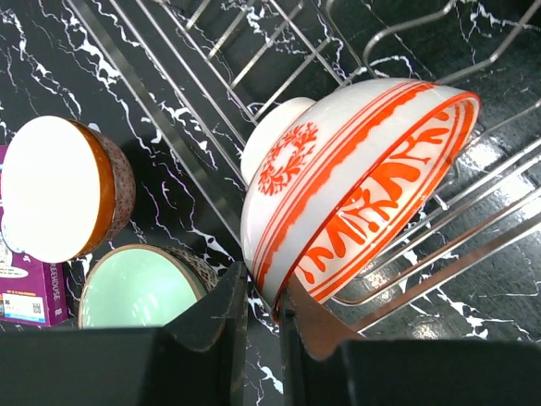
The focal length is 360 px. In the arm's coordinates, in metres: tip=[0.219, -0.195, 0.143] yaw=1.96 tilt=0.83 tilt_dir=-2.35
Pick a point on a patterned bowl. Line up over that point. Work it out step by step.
Patterned bowl: at (344, 171)
Where the gripper would land: (337, 233)
Gap right in the picture ≈ 0.037 m
Gap up in the picture ≈ 0.040 m
Picture right, in the arm's axes = (cos(yaw), sin(yaw)) = (cos(1.96), sin(1.96)) = (-0.379, 0.925)
Picture up, in the arm's axes = (-sin(yaw), cos(yaw)) = (-0.925, -0.379)
Move = gap right × picture right + gap up × picture up = 0.037 × (-0.379, 0.925) + 0.040 × (-0.925, -0.379) = (-0.051, 0.019) m
New position = tip + move = (0.219, -0.195) + (-0.051, 0.019) = (0.168, -0.176) m
Distance to move = √((-0.051)² + 0.019²) = 0.054 m
Lined up to begin with (within 0.02 m)? 0.054 ≥ 0.02, so no
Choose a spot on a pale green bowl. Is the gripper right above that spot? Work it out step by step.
Pale green bowl: at (138, 287)
Where the gripper would land: (337, 233)
Gap right in the picture ≈ -0.149 m
Gap up in the picture ≈ -0.048 m
Picture right, in the arm's axes = (cos(yaw), sin(yaw)) = (cos(1.96), sin(1.96)) = (-0.379, 0.925)
Picture up, in the arm's axes = (-sin(yaw), cos(yaw)) = (-0.925, -0.379)
Move = gap right × picture right + gap up × picture up = -0.149 × (-0.379, 0.925) + (-0.048) × (-0.925, -0.379) = (0.101, -0.120) m
New position = tip + move = (0.219, -0.195) + (0.101, -0.120) = (0.320, -0.315) m
Distance to move = √(0.101² + (-0.120)²) = 0.157 m
Lined up (within 0.02 m)? 0.157 ≥ 0.02, so no
